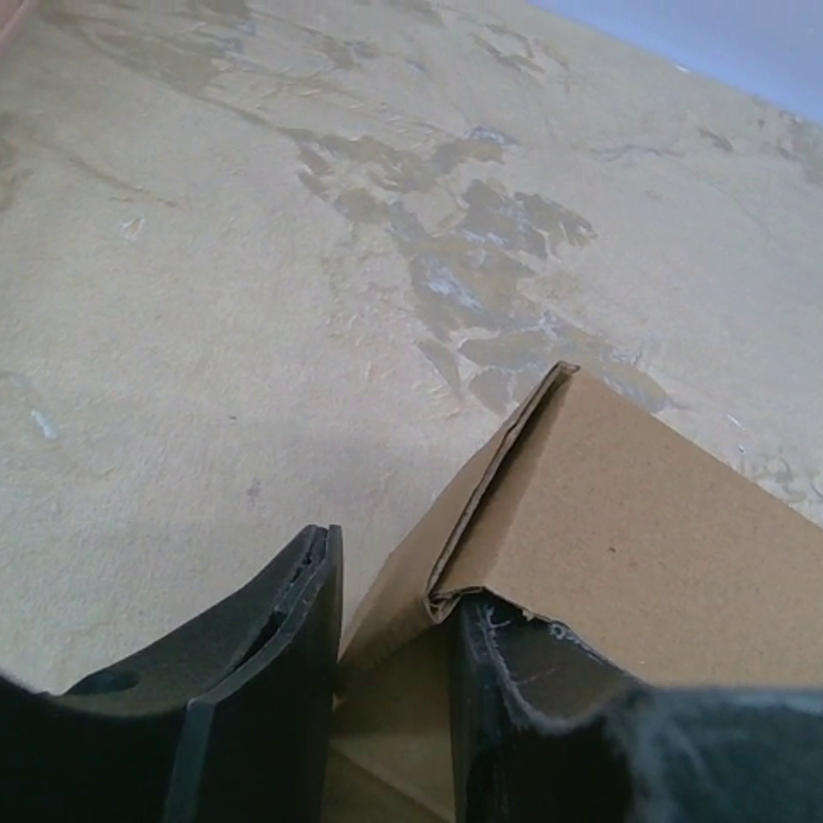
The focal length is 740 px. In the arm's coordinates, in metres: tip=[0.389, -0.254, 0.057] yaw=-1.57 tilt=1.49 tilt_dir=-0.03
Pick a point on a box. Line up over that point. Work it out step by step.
Box: at (592, 522)
Going straight down, the gripper lands at: (332, 620)
Error right in the picture ~ 0.017 m
Error up in the picture ~ -0.015 m (measured in the arm's xy plane; from this camera angle, the point appears above the landing spot)
Picture right, in the arm's axes = (cos(yaw), sin(yaw)) = (cos(-1.57), sin(-1.57)) = (0.001, -1.000)
Picture up, in the arm's axes = (-sin(yaw), cos(yaw)) = (1.000, 0.001)
Move = error right * picture right + error up * picture up = 0.017 * (0.001, -1.000) + (-0.015) * (1.000, 0.001) = (-0.015, -0.017) m
New position = tip + move = (0.389, -0.254) + (-0.015, -0.017) = (0.374, -0.271) m
Length of the move = sqrt((-0.015)**2 + (-0.017)**2) = 0.023 m
Lined up already (within 0.02 m)? 0.023 >= 0.02, so no
